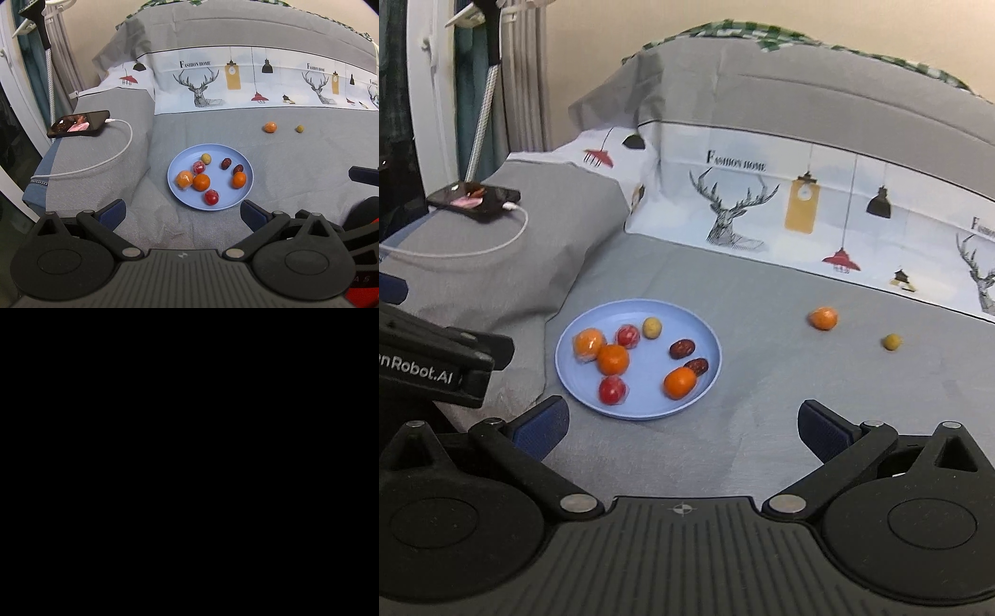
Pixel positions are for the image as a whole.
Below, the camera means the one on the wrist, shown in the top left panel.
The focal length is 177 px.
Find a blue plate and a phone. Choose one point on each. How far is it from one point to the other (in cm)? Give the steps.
Blue plate: at (246, 189), depth ≈ 36.7 cm
Phone: at (79, 123), depth ≈ 33.7 cm
Gap in the image plane ≈ 39.9 cm
Depth gap = 36.7 − 33.7 = 3.0 cm
Total distance = √(gap in the image plane² + depth gap²) = √(39.9² + 3.0²) = 40.0 cm
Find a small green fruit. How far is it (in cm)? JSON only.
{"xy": [300, 128], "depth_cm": 49.2}
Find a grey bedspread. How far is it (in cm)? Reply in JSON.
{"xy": [296, 170], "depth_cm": 39.7}
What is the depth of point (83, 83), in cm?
88.3
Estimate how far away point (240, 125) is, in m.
0.556
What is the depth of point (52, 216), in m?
0.076
